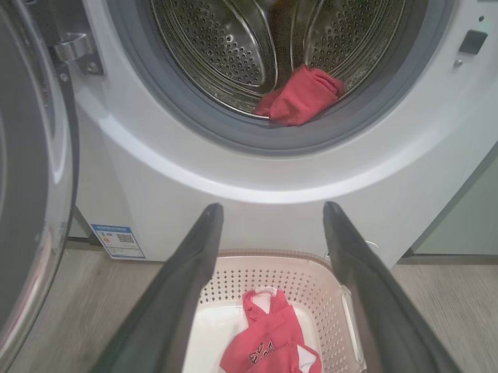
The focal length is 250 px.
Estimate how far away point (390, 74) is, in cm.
29.4
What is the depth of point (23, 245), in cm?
18.3
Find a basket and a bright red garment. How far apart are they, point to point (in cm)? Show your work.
Basket: pixel (300, 275), depth ~ 46.9 cm
Bright red garment: pixel (293, 102), depth ~ 36.8 cm
Difference in the image plane ~ 28.3 cm
Depth difference = 46.9 - 36.8 = 10.1 cm
Total distance = sqrt(difference in the image plane**2 + depth difference**2) = sqrt(28.3**2 + 10.1**2) = 30.0 cm
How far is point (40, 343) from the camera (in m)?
0.433
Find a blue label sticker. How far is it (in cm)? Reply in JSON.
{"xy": [115, 236], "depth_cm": 47.6}
